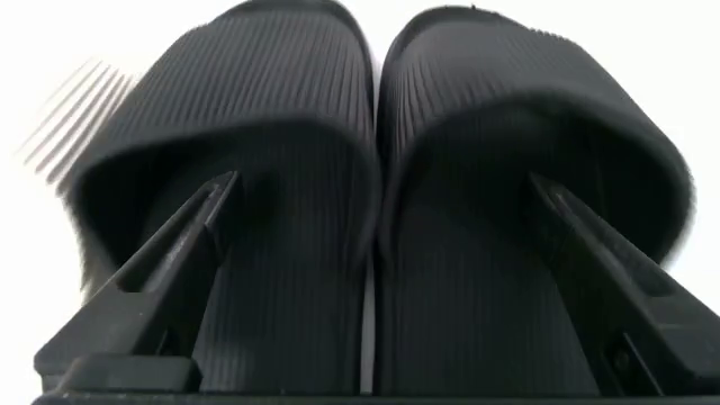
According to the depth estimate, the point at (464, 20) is 141 mm from the camera.
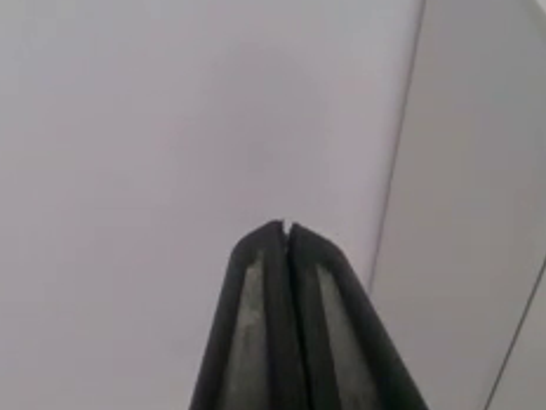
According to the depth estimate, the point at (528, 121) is 353 mm from the camera.
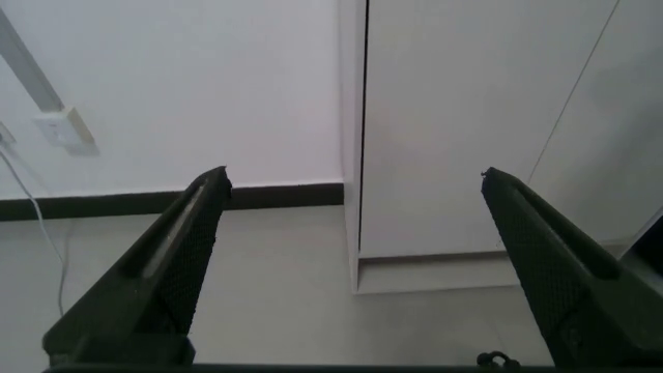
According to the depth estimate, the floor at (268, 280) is 614 mm from the camera.
